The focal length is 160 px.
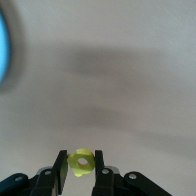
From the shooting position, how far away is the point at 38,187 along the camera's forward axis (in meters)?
0.09

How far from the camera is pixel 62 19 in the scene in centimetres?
21.4

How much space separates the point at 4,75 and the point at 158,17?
0.26 m

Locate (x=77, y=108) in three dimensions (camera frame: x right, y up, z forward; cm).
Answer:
(-3.3, -1.6, 25.4)

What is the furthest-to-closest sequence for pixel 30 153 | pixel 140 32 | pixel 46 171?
pixel 30 153 > pixel 140 32 > pixel 46 171

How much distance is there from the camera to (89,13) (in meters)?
0.20

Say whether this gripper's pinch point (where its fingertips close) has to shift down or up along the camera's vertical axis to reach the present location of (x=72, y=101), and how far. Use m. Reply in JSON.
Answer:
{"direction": "up", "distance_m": 0.058}

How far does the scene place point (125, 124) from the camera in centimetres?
24.2

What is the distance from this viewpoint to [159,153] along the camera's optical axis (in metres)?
0.24

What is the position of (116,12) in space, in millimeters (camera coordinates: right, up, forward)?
(22, 105, 194)

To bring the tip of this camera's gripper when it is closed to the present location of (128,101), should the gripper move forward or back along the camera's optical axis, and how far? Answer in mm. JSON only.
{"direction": "forward", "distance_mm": 66}

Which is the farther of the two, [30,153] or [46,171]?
[30,153]

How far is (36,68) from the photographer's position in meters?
0.25

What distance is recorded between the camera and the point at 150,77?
0.21m

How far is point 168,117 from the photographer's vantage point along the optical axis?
222mm

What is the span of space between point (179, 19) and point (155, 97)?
96 mm

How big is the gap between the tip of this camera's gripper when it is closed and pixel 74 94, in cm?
11.2

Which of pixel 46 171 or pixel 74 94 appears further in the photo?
pixel 74 94

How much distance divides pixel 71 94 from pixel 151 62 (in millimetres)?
126

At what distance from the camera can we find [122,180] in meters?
0.11

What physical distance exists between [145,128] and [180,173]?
0.09 metres

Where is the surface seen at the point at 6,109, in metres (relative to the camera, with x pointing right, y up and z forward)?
(-0.176, -0.023, 0.296)

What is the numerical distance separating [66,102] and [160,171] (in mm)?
186

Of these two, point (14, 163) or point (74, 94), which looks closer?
point (74, 94)

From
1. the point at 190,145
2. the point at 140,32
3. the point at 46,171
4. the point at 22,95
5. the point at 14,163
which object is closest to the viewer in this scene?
the point at 46,171

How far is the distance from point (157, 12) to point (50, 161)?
0.31 metres

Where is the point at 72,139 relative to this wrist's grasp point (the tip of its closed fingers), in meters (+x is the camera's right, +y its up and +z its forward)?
(-0.028, -0.011, 0.117)
